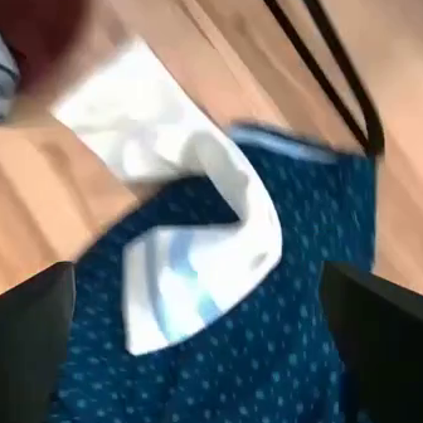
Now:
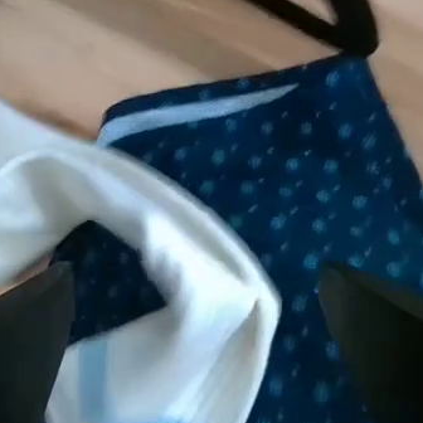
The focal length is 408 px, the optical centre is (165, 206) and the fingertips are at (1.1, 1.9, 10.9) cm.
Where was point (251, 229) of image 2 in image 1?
[283, 214]
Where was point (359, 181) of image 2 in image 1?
[344, 217]
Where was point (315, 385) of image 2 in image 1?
[280, 298]
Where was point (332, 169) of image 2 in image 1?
[334, 205]
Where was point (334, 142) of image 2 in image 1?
[341, 193]
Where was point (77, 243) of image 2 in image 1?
[182, 184]
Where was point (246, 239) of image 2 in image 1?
[279, 217]
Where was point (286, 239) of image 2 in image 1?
[298, 226]
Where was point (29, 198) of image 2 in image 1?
[185, 148]
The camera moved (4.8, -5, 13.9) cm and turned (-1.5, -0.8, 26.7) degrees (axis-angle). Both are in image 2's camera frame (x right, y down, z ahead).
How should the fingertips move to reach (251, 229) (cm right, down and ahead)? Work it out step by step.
Match in image 1: (283, 214)
Lens distortion: small
Without the rotation = (283, 214) rotated by (1.5, 0.8, -26.7) degrees = (278, 148)
Parallax in y = 148 − 229 = -81 px
Pixels from centre = 148 − 206 = -58 px
Depth = (focal length × move down − pixels from centre × move ahead) / parallax = (408 × (-5) − (-58) × 13.9) / (-81) = (-2040 − (-806.2)) / (-81) = -1233.8 / (-81) = 15.2 cm
Right of the camera = (x − centre x) × depth / focal length = (251 − 165) × 15.2 / 408 = 3.2 cm
Down from the camera = (y − centre y) × depth / focal length = (229 − 206) × 15.2 / 408 = 0.9 cm
From the fingertips = (right, down, depth) − fingertips = (3.2, 0.9, 15.2) − (1.1, 1.9, 10.9) = (2.1, -1.0, 4.3) cm
Would closing now pinch that exact spot? no
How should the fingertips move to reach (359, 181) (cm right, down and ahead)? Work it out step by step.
Match in image 1: (344, 217)
Lens distortion: small
Without the rotation = (344, 217) rotated by (1.5, 0.8, -26.7) degrees = (334, 123)
Parallax in y = 123 − 181 = -58 px
Pixels from centre = 123 − 206 = -83 px
Depth = (focal length × move down − pixels from centre × move ahead) / parallax = (408 × (-5) − (-83) × 13.9) / (-58) = (-2040 − (-1153.7)) / (-58) = -886.3 / (-58) = 15.3 cm
Right of the camera = (x − centre x) × depth / focal length = (359 − 165) × 15.3 / 408 = 7.3 cm
Down from the camera = (y − centre y) × depth / focal length = (181 − 206) × 15.3 / 408 = -0.9 cm
From the fingertips = (right, down, depth) − fingertips = (7.3, -0.9, 15.3) − (1.1, 1.9, 10.9) = (6.2, -2.8, 4.4) cm
Would closing now pinch that exact spot? no
